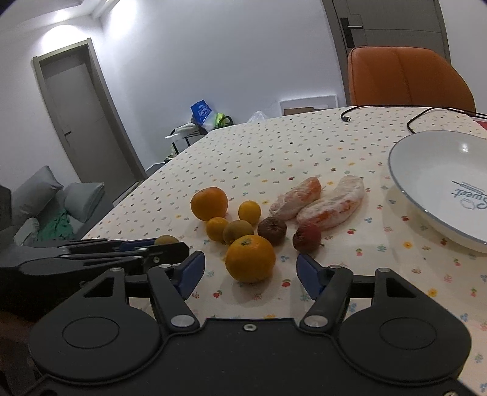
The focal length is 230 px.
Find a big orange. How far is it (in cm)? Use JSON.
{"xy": [251, 256], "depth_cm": 16.0}
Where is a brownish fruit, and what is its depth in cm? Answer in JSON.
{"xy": [271, 228], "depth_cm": 19.8}
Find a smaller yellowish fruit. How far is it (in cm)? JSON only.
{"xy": [215, 226], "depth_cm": 22.0}
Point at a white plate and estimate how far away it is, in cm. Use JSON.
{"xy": [438, 169], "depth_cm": 19.9}
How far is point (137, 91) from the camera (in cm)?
214.8
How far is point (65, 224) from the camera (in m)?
1.301
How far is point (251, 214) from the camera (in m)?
0.231
